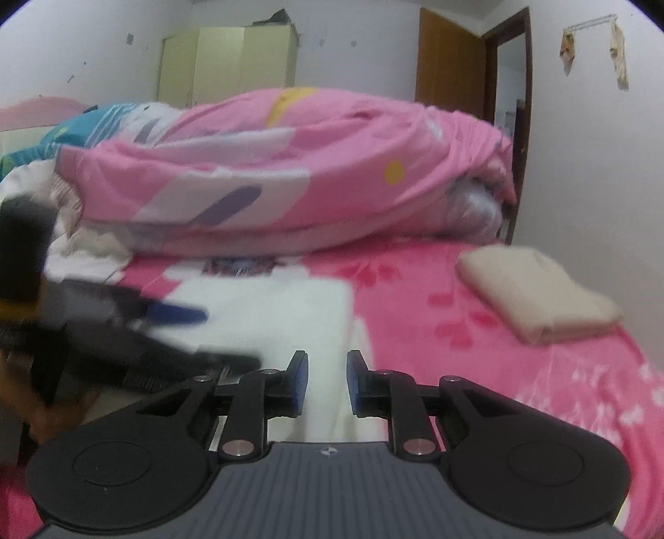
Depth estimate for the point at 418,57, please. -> roughly 177.1cm
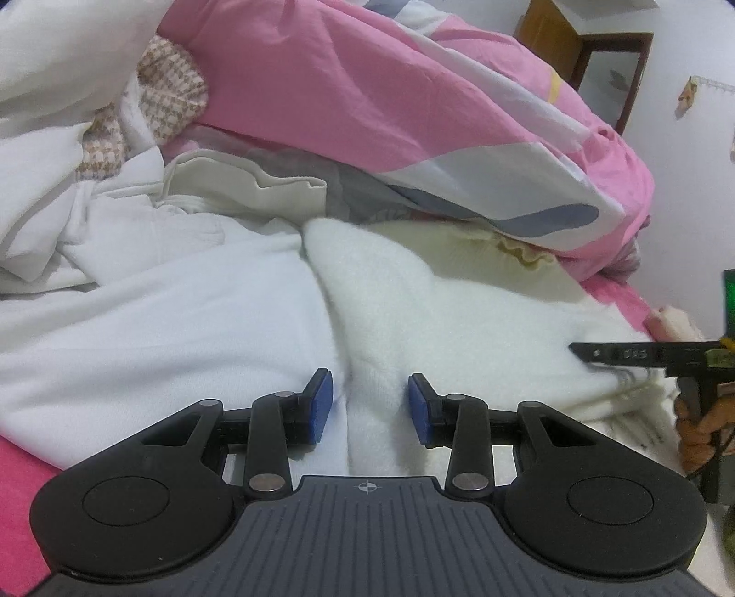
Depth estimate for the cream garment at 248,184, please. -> roughly 25.3cm
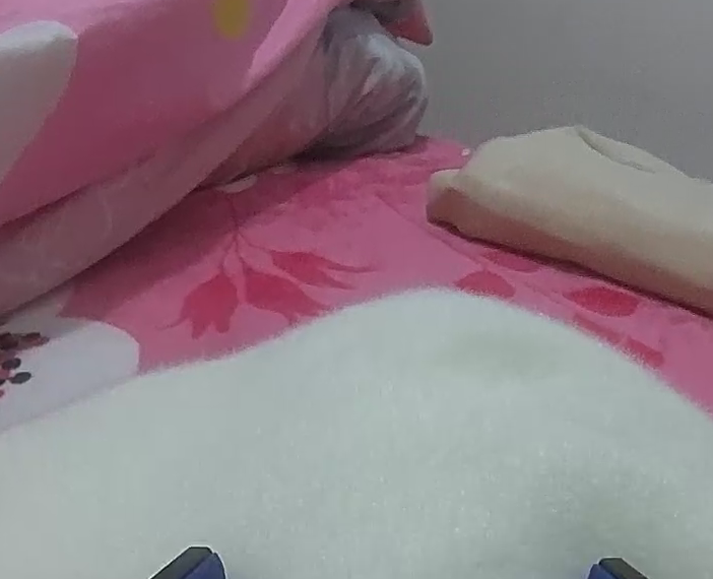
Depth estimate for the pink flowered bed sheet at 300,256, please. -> roughly 49.0cm
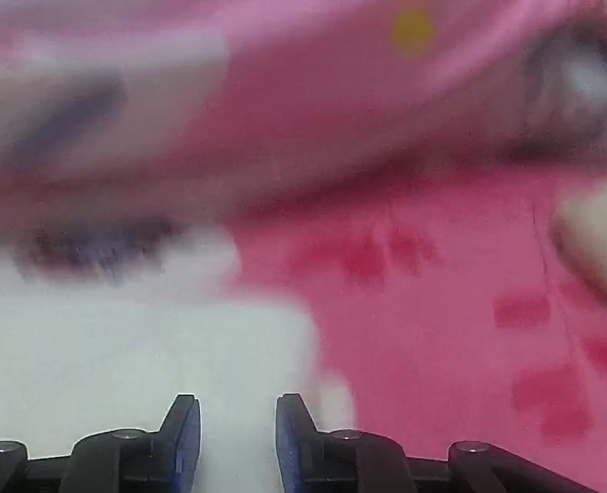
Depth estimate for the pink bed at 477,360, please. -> roughly 32.5cm
